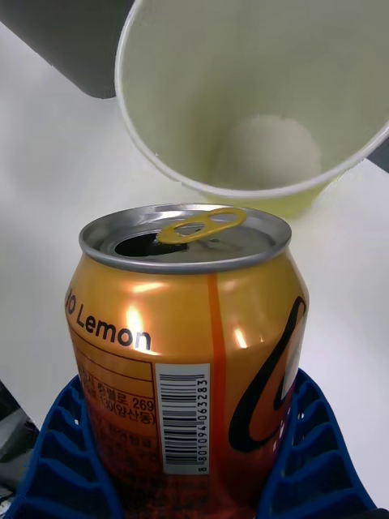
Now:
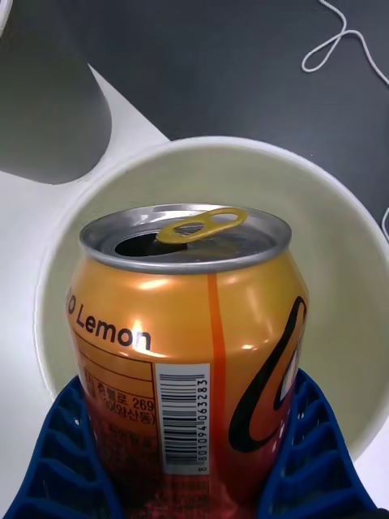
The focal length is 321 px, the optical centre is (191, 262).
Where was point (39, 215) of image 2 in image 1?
[100, 130]
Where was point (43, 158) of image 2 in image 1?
[107, 61]
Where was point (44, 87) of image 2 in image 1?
out of view
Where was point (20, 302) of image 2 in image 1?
[84, 205]
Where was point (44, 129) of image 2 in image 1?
[111, 22]
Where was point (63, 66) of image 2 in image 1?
out of view
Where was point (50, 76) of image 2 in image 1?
out of view
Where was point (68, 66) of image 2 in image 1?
out of view
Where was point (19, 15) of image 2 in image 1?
out of view
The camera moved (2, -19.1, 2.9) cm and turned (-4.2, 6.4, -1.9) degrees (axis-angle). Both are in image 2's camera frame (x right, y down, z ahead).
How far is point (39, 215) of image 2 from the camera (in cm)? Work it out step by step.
Match in image 1: (100, 130)
Lens distortion: small
Without the rotation = (100, 130) rotated by (4.2, -6.4, 1.9) degrees = (61, 92)
Parallax in y = 92 - 215 = -123 px
Pixels from centre = 92 - 262 = -170 px
Depth = (focal length * move down - pixels from centre * move ahead) / parallax = (321 * (-19.1) - (-170) * 2.9) / (-123) = (-6131.1 - (-493)) / (-123) = -5638.1 / (-123) = 45.8 cm
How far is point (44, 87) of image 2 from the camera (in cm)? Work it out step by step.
Match in image 1: out of view, so can't triangulate
Estimated depth ~ 28.1 cm
